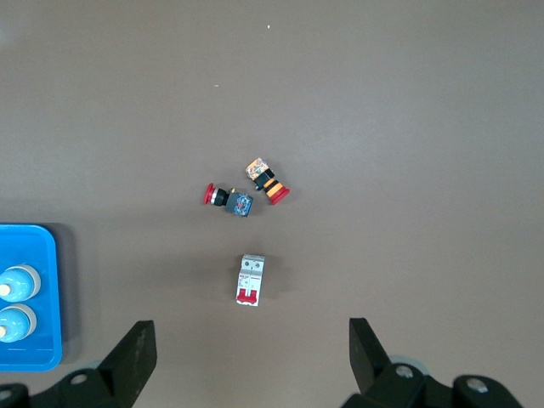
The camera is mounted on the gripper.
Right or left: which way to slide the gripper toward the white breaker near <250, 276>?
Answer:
Left
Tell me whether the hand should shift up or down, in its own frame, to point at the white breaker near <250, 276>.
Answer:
Down
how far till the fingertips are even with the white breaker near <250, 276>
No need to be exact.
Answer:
Roughly 14 in
